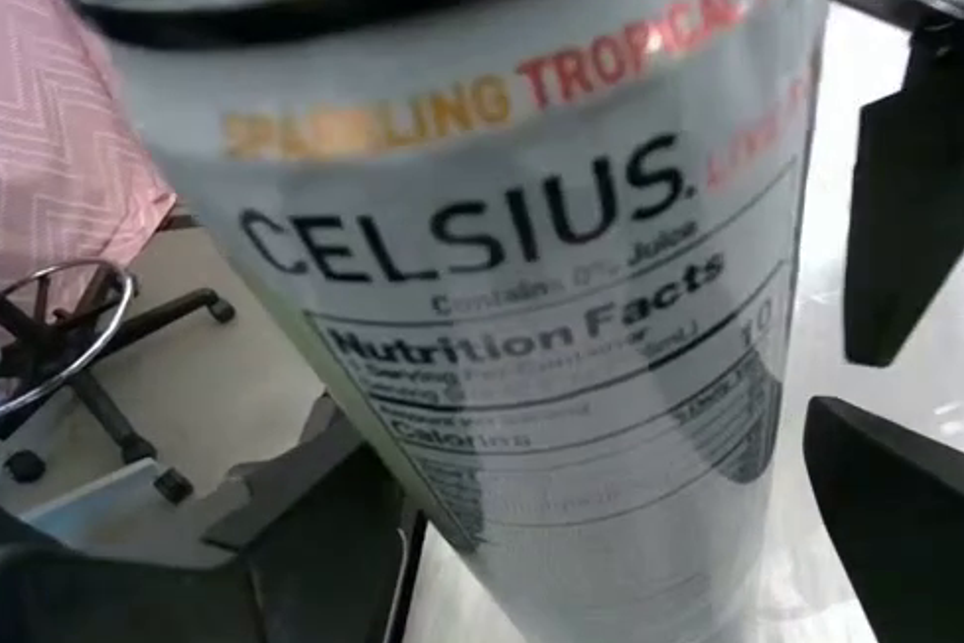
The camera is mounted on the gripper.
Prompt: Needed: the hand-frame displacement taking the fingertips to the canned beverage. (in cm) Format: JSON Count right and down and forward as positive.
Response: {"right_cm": -1.5, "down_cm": -5.1, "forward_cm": -5.0}

